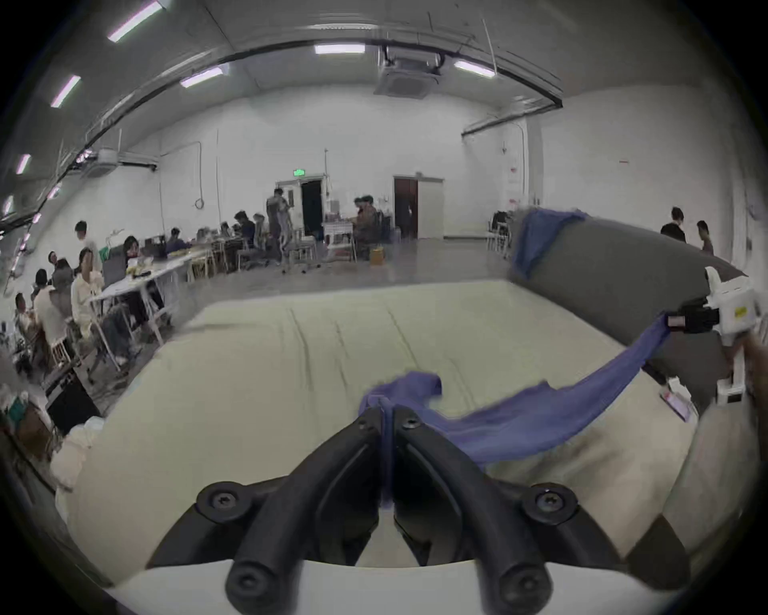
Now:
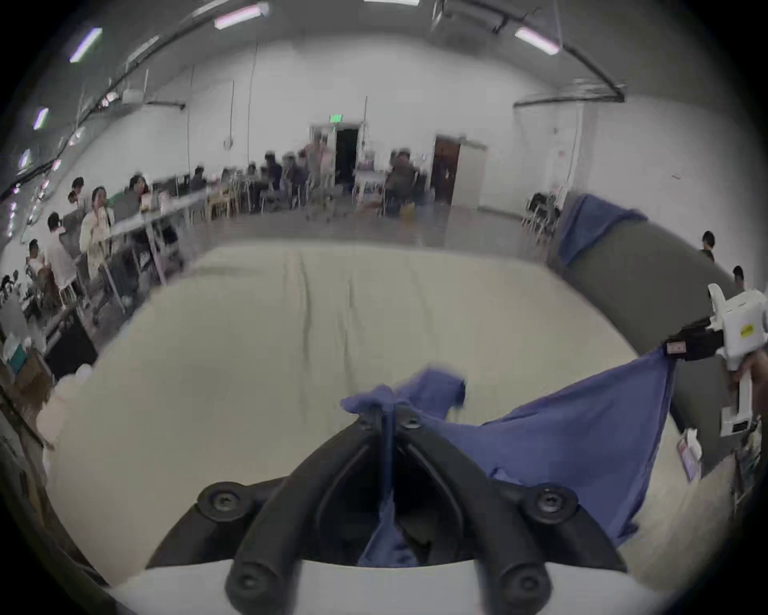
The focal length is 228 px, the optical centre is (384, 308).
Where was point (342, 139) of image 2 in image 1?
[306, 193]
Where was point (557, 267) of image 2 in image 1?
[517, 279]
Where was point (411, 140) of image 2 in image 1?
[371, 186]
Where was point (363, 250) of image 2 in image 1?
[343, 296]
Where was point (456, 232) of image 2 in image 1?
[426, 265]
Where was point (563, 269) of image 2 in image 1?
[522, 279]
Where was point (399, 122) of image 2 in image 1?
[357, 168]
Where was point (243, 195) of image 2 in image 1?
[219, 254]
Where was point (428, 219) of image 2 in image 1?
[397, 256]
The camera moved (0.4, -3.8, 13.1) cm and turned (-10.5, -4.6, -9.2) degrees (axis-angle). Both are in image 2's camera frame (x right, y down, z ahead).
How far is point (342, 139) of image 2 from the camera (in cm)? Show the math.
In image 1: (306, 193)
Lens distortion: too large to triangulate
Depth by eye ~ 513.5 cm
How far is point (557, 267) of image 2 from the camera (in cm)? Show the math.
In image 1: (517, 279)
Lens distortion: too large to triangulate
Depth by eye ~ 104.5 cm
